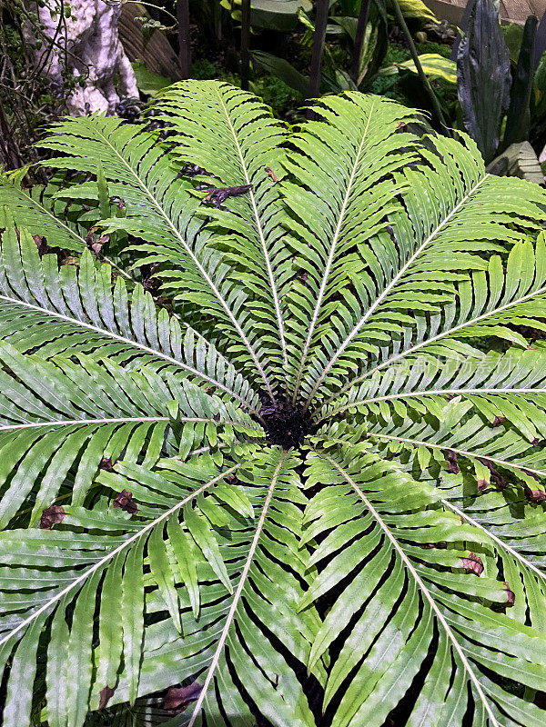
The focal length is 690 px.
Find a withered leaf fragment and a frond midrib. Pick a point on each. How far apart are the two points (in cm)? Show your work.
Withered leaf fragment: pixel (225, 194), depth: about 101.0 cm
Frond midrib: pixel (330, 263), depth: about 101.9 cm
Difference in the image plane: about 18.5 cm
Depth difference = 101.9 - 101.0 = 0.9 cm
Straight-line distance = sqrt(difference in the image plane^2 + depth difference^2) = sqrt(18.5^2 + 0.9^2) = 18.5 cm
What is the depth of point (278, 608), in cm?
69.5
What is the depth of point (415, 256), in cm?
101.2
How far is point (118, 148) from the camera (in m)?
1.068
